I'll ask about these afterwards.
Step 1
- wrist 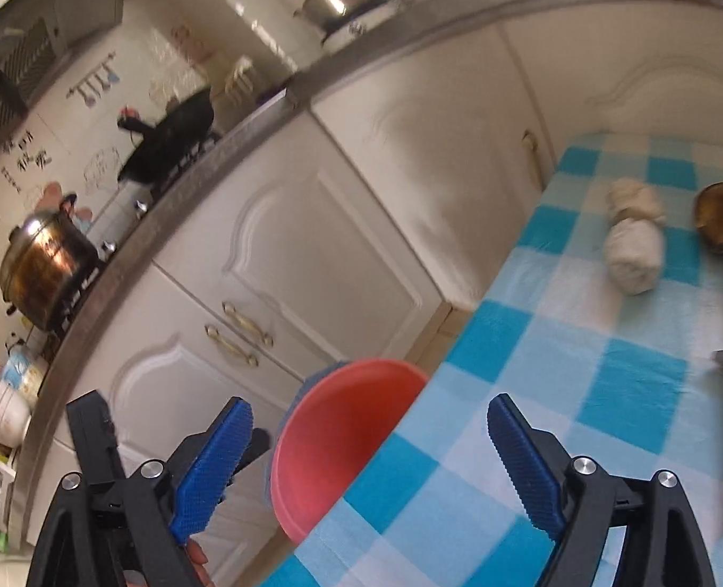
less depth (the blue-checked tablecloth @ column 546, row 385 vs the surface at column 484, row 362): the blue-checked tablecloth @ column 546, row 385
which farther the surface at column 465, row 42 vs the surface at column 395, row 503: the surface at column 465, row 42
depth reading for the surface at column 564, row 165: 10.8 inches
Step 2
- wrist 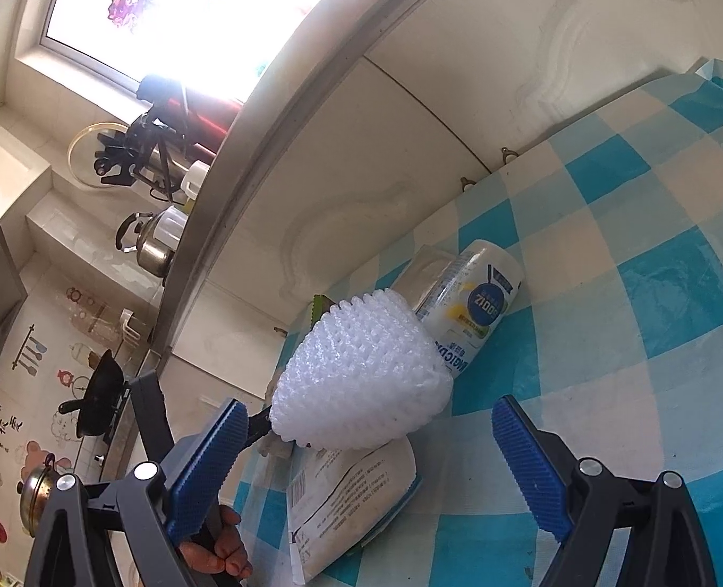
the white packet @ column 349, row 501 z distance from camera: 6.0 inches
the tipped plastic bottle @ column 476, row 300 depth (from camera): 6.5 inches
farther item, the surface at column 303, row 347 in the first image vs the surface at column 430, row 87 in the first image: the surface at column 303, row 347 in the first image
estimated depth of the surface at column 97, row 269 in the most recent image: 35.9 inches
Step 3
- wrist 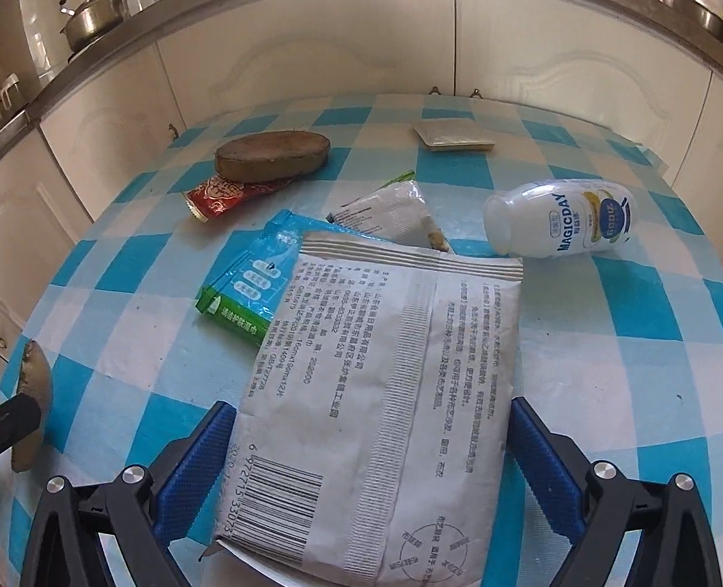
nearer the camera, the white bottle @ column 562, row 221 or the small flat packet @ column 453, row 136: the white bottle
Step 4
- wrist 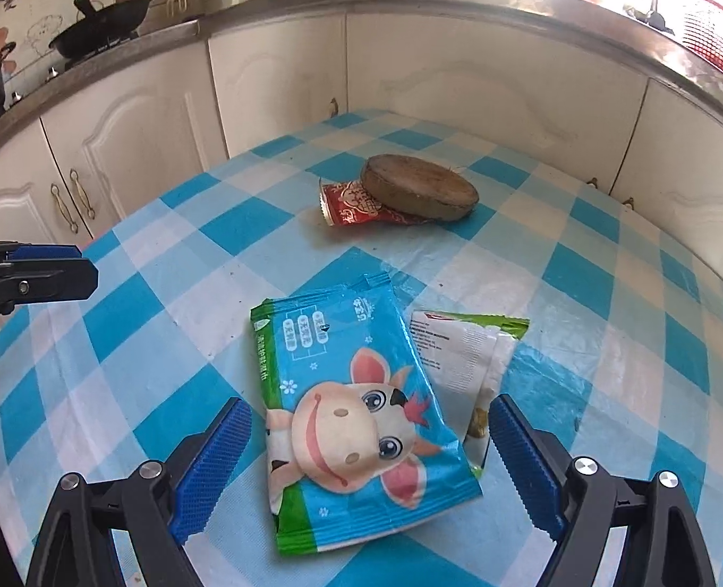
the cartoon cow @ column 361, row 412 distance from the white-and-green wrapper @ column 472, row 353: 2.0 inches
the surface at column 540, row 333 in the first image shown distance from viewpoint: 7.2 inches
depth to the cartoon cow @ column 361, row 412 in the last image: 4.7 inches
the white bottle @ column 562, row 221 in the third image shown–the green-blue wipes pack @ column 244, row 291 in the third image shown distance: 6.1 inches
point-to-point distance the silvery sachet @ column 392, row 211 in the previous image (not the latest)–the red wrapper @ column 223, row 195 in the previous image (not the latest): 4.8 inches
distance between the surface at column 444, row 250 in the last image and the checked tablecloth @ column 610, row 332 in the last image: 4.9 inches
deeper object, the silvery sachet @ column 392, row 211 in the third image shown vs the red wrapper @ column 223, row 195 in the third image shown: the red wrapper
